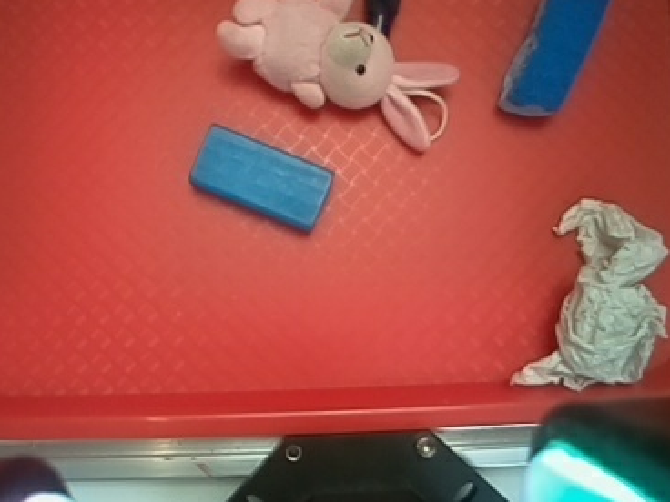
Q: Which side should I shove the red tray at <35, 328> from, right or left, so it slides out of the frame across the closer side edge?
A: right
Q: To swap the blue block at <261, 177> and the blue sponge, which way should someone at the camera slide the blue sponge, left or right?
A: left
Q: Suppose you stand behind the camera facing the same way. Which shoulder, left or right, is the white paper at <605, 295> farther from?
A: left
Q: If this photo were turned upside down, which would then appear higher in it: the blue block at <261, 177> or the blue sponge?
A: the blue block
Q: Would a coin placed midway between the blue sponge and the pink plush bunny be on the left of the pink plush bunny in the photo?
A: no
